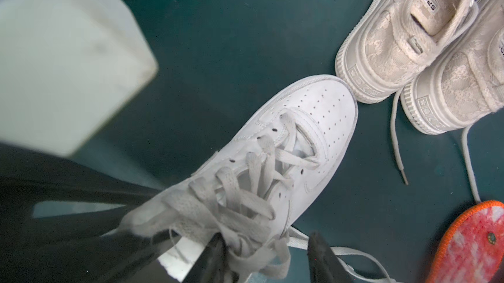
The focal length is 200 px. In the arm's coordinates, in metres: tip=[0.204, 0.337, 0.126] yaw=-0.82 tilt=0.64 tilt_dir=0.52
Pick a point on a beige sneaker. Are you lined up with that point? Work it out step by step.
Beige sneaker: pixel (380, 62)
Going straight down, the gripper lands at: (242, 204)
Error right in the image ≈ 0.127 m
Error up in the image ≈ 0.132 m
Image right, in the arm's axes = (cos(yaw), sin(yaw)) = (cos(-0.82), sin(-0.82)) = (0.682, -0.731)
Image up, in the arm's axes = (-sin(yaw), cos(yaw)) = (0.731, 0.682)
Move = error right × image right + error up × image up = 0.127 × (0.682, -0.731) + 0.132 × (0.731, 0.682) = (0.183, -0.003) m
Target = tip + move = (0.204, 0.337) + (0.183, -0.003) = (0.387, 0.334) m
Length of the move = √(0.183² + (-0.003)²) = 0.183 m
Lined up (within 0.02 m)? 0.183 ≥ 0.02, so no
